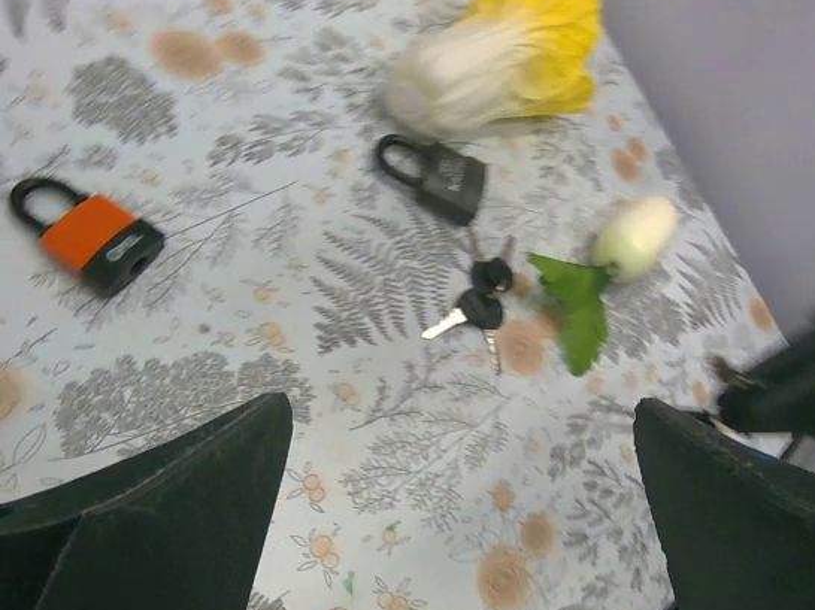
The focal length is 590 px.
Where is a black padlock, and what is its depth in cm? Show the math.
Location: (450, 185)
Edge pixels: (375, 153), (481, 198)
Size in the image = √((481 - 375)² + (198 - 153)²) = 115 px
Actual size ≈ 8.7 cm
Depth = focal length × actual size / size in the image = 590 × 8.7 / 115 = 44.6 cm
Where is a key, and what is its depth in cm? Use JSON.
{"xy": [479, 310], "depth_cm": 44.2}
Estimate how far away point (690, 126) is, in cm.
70.6
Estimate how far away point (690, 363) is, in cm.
57.6
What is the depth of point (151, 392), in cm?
31.4
